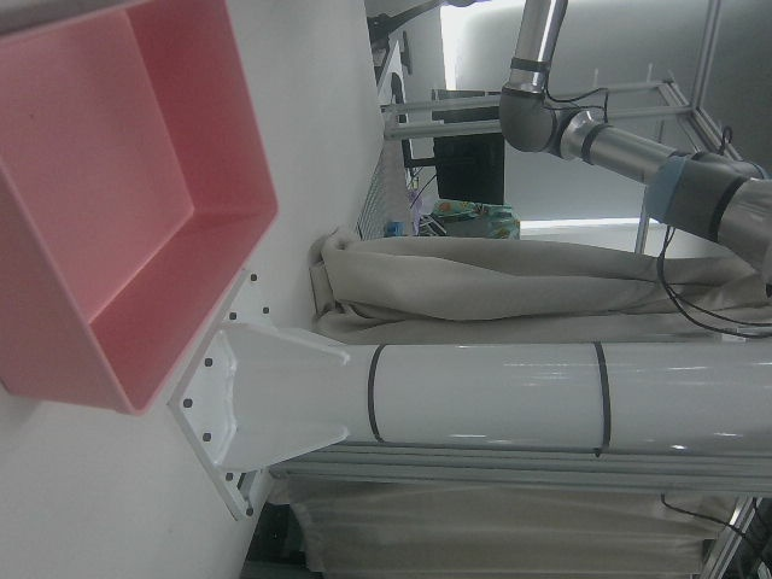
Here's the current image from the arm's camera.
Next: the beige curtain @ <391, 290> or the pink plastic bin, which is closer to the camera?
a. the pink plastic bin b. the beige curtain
a.
